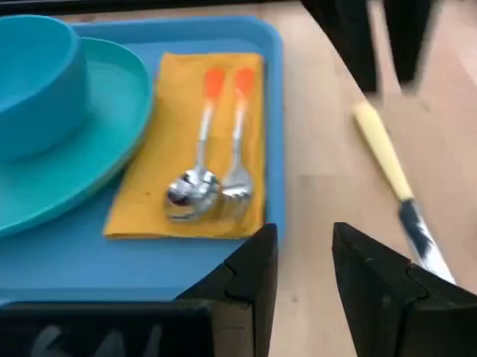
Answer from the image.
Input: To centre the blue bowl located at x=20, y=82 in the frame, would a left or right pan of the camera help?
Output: left
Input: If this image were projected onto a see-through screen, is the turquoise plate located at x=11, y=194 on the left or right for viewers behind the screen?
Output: right
